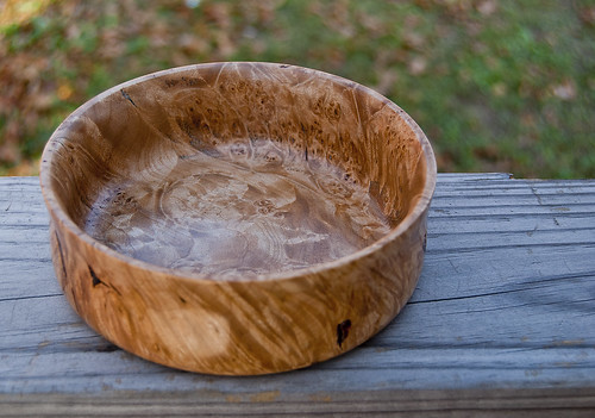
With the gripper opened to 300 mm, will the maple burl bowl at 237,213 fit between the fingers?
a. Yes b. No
a
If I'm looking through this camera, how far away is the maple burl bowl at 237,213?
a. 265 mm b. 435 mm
b
